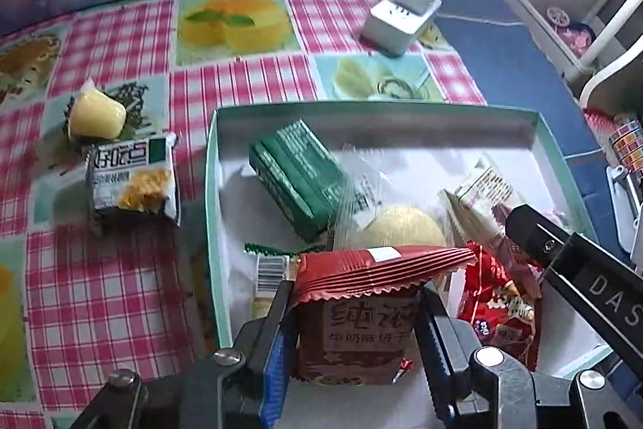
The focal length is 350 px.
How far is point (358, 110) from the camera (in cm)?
25.2
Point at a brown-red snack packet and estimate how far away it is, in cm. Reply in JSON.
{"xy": [361, 318], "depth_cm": 10.4}
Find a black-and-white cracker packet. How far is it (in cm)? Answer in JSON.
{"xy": [135, 179], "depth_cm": 18.4}
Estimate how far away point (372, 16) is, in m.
0.303
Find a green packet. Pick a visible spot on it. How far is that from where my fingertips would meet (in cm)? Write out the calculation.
Where the fingertips would meet: pixel (352, 292), depth ~ 13.1 cm
Green packet: pixel (296, 173), depth ~ 21.1 cm
Forward = object depth - fingertip depth = 21.1 - 13.1 = 8.0 cm
Right of the fingertips ~ -3.4 cm
Down from the fingertips ~ -5.0 cm
Total distance = sqrt(forward**2 + right**2 + down**2) = sqrt(8.0**2 + (-3.4)**2 + (-5.0)**2) = 10.0 cm
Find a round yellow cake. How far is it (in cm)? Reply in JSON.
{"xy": [407, 228], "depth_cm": 19.5}
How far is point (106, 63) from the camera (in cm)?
24.2
